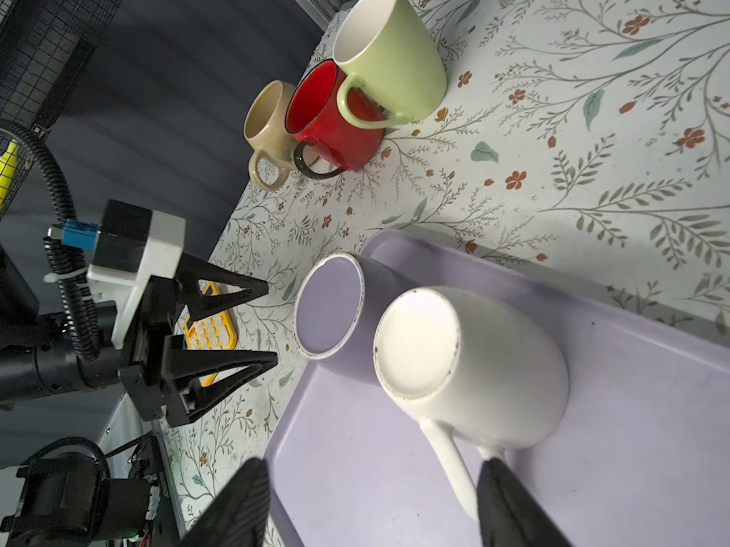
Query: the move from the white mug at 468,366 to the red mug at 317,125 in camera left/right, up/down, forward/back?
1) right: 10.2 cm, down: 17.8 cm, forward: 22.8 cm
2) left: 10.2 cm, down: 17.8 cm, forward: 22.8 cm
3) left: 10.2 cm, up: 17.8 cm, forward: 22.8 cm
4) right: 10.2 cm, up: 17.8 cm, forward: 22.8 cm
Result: 3
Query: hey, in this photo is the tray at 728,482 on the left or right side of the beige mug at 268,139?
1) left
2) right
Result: 2
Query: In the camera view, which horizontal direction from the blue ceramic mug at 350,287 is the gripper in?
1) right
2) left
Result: 1
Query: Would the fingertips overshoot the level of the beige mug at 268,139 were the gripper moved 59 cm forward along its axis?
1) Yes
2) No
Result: 1
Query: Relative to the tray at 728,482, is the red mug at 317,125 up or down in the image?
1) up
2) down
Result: 1
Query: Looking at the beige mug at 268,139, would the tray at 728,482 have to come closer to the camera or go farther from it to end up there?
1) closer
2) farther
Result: 2
